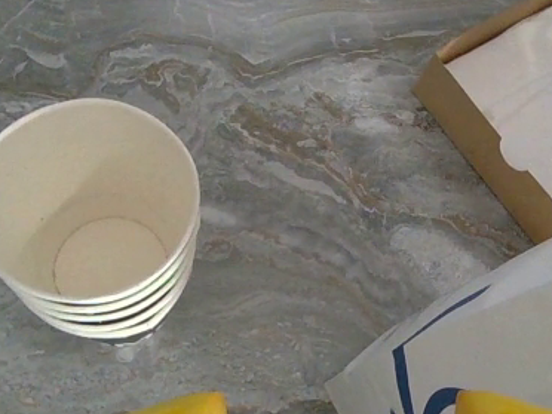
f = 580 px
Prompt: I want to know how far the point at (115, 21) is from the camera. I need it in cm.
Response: Roughly 48.8 cm.

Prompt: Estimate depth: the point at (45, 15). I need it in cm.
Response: Roughly 48.0 cm.

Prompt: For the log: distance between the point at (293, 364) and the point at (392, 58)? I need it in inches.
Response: Roughly 11.2 in.

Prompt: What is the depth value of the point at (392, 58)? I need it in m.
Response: Roughly 0.519 m.

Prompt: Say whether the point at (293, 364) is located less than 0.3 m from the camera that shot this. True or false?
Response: False.

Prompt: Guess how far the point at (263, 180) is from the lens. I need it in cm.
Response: Roughly 45.4 cm.

